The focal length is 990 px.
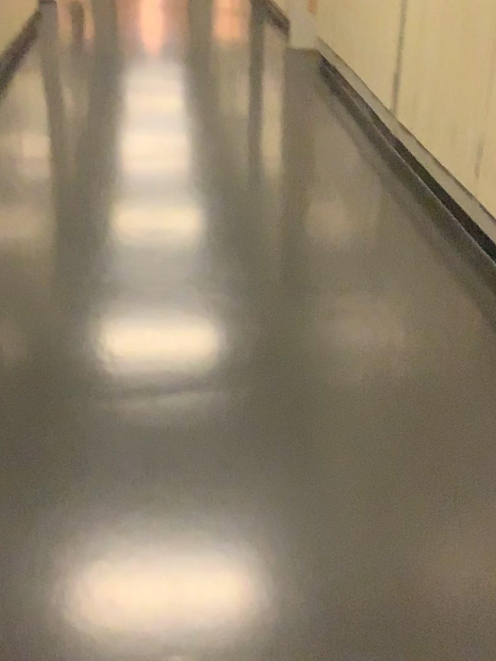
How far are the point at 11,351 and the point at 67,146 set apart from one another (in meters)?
2.21

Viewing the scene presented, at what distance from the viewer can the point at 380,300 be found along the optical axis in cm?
332

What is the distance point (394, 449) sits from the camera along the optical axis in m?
2.48

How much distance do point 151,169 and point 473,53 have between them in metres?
1.60

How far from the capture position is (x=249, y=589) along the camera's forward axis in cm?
199

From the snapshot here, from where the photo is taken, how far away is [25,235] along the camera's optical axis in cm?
379

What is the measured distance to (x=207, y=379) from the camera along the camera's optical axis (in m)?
2.78

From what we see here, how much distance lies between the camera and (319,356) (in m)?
2.94

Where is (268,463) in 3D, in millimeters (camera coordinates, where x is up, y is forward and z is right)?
(-324, 2408, 49)

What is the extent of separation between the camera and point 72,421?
2.56 meters

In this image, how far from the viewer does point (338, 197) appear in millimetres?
4326

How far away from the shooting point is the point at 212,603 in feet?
6.39

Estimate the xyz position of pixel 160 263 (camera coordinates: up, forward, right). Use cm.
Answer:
(24, 356, -31)

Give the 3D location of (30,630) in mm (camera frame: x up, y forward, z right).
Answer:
(-571, 1860, -413)

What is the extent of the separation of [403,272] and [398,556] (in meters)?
1.63
